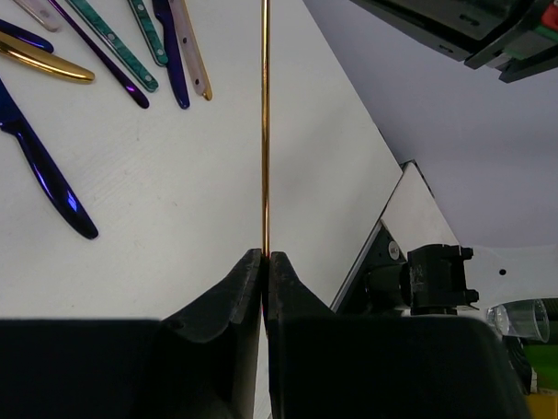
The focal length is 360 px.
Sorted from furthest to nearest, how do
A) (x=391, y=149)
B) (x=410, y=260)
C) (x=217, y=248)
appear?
(x=391, y=149)
(x=410, y=260)
(x=217, y=248)

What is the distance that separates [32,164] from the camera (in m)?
0.267

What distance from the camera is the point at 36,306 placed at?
25.1 cm

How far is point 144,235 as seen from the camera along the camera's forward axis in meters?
0.314

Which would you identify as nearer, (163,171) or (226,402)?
(226,402)

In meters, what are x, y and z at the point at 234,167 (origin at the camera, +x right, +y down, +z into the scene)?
(-0.048, -0.046, 0.399)

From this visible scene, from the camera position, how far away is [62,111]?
0.956 ft

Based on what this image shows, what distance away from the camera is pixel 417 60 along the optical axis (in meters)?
0.580

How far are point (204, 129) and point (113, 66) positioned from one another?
0.101 metres

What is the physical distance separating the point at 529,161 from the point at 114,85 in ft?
2.037

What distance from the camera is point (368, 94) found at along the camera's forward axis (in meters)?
0.652

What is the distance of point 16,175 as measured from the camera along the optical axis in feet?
0.855

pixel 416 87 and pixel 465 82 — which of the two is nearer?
pixel 465 82

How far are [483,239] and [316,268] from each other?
45.0cm

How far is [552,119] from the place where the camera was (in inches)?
21.11

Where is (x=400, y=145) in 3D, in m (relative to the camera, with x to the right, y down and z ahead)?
(0.231, -0.120, 0.682)

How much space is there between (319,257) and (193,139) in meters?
0.211
